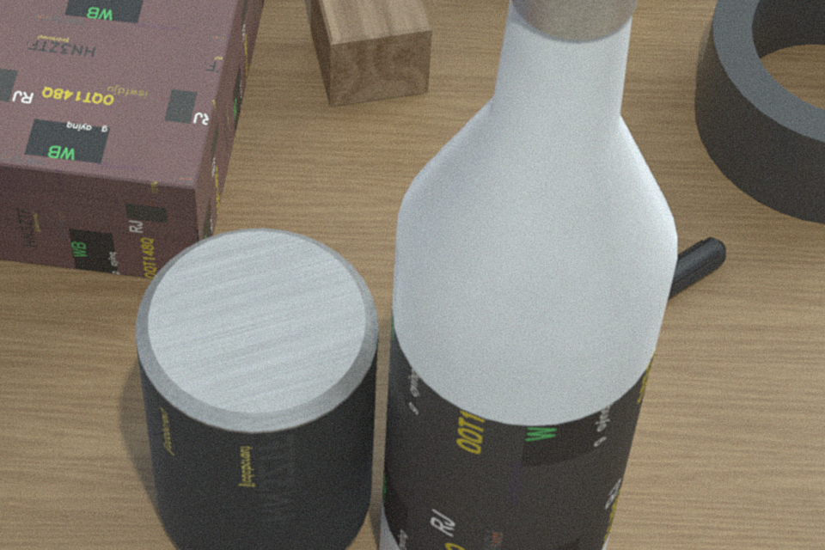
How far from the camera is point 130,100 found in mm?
750

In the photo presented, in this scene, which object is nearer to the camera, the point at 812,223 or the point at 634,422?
the point at 634,422

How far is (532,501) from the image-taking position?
2.012ft

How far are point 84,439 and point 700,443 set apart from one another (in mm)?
218

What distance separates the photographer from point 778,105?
30.54 inches

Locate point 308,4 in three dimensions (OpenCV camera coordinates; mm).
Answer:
(-42, -110, 859)

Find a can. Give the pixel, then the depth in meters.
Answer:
(259,393), 0.626 meters

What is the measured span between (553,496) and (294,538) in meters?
0.108

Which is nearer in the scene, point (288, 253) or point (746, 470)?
point (288, 253)

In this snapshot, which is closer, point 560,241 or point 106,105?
point 560,241

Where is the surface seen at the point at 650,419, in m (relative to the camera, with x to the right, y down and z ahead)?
(0.085, 0.052, 0.754)

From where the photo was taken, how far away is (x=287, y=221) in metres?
0.797

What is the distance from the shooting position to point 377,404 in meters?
0.753

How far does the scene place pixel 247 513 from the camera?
665 millimetres

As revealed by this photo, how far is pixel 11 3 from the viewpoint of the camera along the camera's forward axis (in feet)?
2.538

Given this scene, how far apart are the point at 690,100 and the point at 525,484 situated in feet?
0.913

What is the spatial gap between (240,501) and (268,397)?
5.0 centimetres

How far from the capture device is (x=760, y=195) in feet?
2.646
